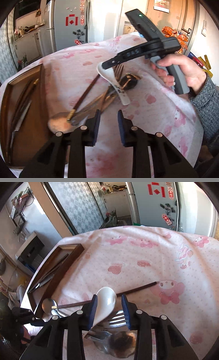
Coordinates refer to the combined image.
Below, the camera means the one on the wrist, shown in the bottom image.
Prompt: what depth is the tray near column 68, row 262 at
Give it in millimeters.
Response: Approx. 233 millimeters.

Prompt: Which one is closer to the lens, the surface at column 159, row 232 or the surface at column 178, row 257, in this image?
Response: The surface at column 178, row 257.

Prompt: Which is more close to camera, the surface at column 89, row 221 or the surface at column 130, row 289?
Response: The surface at column 130, row 289.

Prompt: Where along the depth axis is the steel spoon near column 49, row 305, counting from the camera (millimeters)?
Response: Approx. 167 millimeters.

Prompt: Quick one: the surface at column 55, row 227 or the surface at column 138, row 259, which is farther out from the camera?
Response: The surface at column 55, row 227.

Prompt: If you measured straight from the tray near column 68, row 262 to the surface at column 130, row 289 with a ruler, what would you get (millimeters)?
Response: Approx. 194 millimeters.

